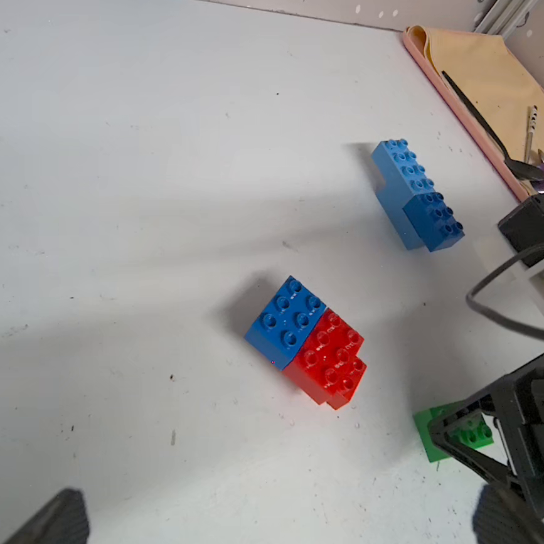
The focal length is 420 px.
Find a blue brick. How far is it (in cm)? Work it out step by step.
Location: (282, 327)
Endpoints: (262, 354), (310, 291)
Apparent size = √((310 − 262)² + (354 − 291)²) = 79 px
Real size ≈ 5.1 cm
Distance = focal length × real size / apparent size = 420 × 5.1 / 79 = 27.1 cm
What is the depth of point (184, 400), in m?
0.258
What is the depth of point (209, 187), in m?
0.351
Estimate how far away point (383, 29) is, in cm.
63.3
